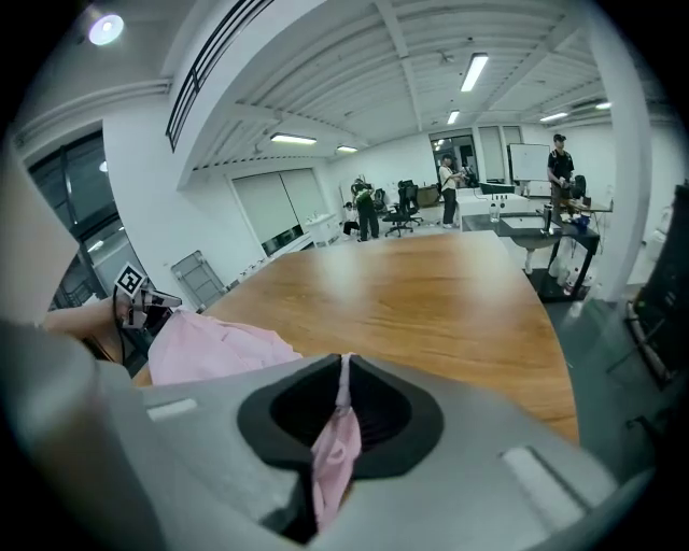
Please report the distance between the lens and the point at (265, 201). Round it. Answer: 13 ft
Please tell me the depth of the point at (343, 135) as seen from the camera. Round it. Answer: 11 ft
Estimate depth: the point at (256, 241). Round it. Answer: 12 ft
